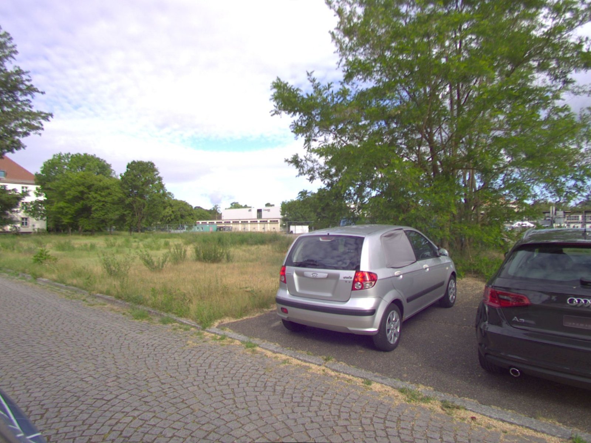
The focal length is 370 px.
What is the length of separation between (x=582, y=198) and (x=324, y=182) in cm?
669

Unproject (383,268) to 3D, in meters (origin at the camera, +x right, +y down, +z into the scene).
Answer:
(1.04, 0.54, 4.36)

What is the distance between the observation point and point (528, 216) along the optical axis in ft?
47.3

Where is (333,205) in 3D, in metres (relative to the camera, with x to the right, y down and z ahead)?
(1.02, -0.41, 9.89)

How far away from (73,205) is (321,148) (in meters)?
67.3

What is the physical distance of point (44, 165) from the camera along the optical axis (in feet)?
262

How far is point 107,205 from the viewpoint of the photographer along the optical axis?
190 ft

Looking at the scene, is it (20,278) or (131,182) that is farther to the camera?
(131,182)

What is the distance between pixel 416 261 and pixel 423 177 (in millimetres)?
3763

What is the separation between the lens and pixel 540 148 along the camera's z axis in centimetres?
903

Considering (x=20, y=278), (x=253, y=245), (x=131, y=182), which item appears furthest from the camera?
(x=131, y=182)

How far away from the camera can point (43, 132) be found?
5157 centimetres

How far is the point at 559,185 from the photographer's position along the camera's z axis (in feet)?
30.5

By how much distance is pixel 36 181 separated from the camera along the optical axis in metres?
76.0

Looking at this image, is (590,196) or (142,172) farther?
(142,172)

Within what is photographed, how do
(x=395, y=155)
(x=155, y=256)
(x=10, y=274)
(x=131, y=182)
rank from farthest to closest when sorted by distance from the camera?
(x=131, y=182)
(x=155, y=256)
(x=10, y=274)
(x=395, y=155)

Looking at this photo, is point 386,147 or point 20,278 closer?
point 386,147

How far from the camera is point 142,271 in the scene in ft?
41.5

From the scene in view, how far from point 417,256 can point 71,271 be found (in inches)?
435

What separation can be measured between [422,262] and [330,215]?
4.33 meters

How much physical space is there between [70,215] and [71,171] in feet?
57.7

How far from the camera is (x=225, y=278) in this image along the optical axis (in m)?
10.6

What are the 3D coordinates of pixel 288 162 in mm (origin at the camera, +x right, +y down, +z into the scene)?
(-219, -1779, 11397)
